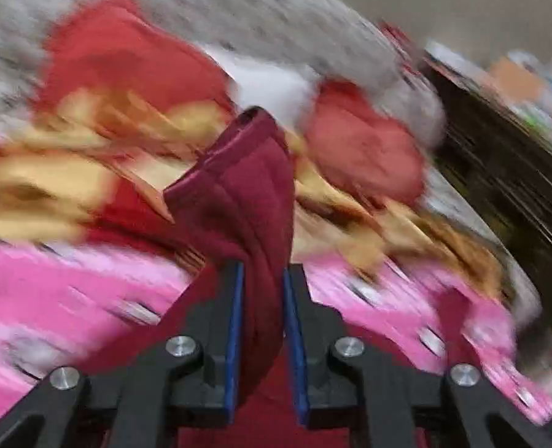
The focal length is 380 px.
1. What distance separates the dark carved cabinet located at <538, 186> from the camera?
98.1 cm
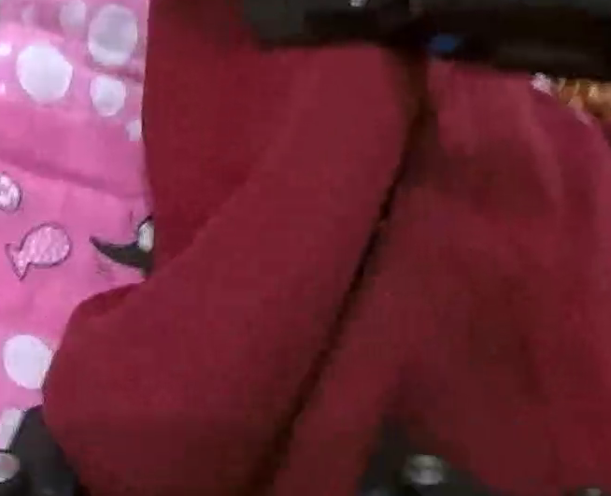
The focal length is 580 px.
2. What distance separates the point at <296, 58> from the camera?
14.7 cm
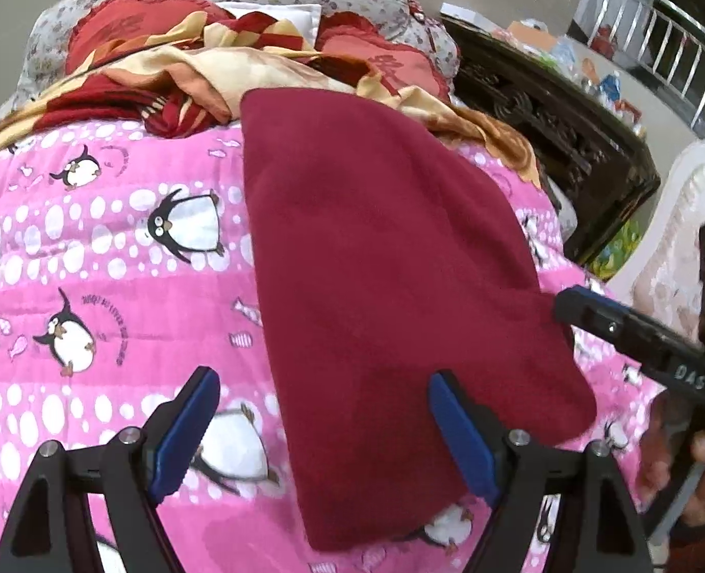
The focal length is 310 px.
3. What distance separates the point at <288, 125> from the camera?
16.3 cm
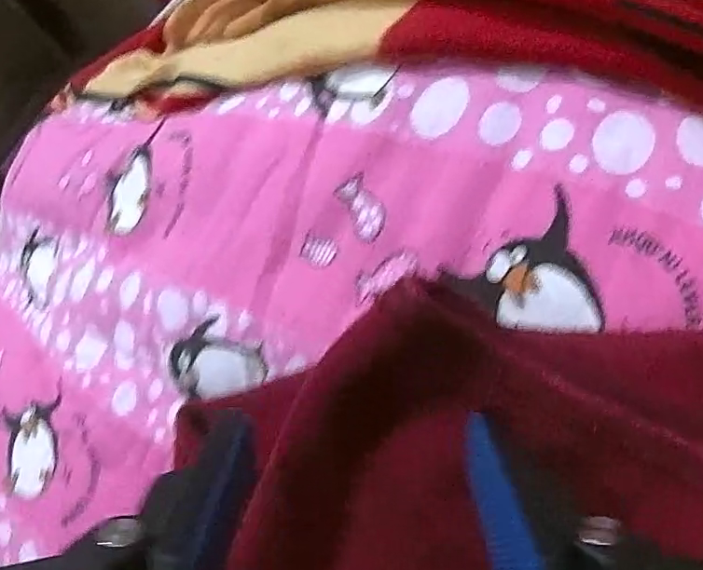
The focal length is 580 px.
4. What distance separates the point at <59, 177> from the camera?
29.7 cm
